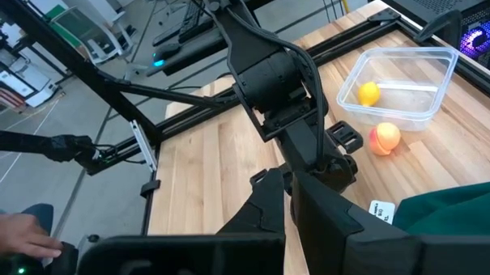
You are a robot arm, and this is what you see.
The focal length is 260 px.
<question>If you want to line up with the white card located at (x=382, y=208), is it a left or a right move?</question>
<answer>Right.</answer>
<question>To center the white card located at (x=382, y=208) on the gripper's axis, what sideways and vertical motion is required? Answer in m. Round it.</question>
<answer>0.19 meters to the right, 0.19 meters down.</answer>
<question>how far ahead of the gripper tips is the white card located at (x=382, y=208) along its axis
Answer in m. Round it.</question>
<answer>About 0.25 meters.</answer>
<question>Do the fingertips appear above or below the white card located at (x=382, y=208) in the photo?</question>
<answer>Above.</answer>
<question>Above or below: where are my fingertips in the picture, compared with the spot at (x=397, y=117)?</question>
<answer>Below.</answer>
